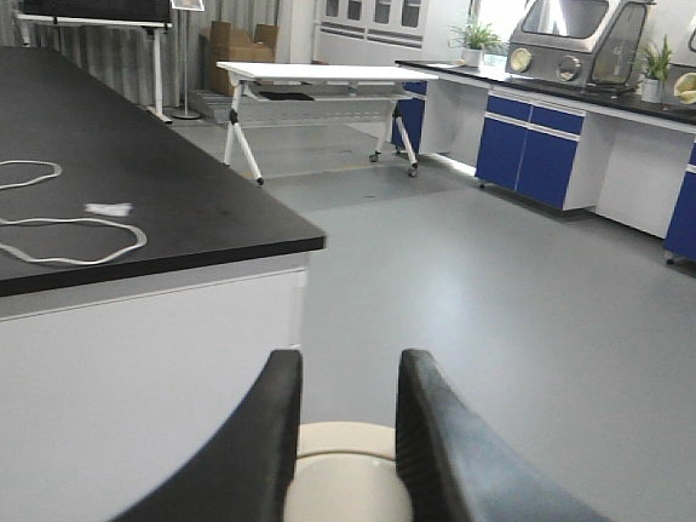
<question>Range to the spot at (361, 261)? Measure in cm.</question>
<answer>291.7</answer>
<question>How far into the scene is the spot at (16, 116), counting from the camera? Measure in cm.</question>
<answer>159.0</answer>
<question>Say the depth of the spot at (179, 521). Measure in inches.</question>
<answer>2.6</answer>
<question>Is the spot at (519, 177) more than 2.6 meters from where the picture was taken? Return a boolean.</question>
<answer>true</answer>
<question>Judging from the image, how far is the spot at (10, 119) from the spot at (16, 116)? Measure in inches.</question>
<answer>1.5</answer>
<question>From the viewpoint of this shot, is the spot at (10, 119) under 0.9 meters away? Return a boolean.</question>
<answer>false</answer>
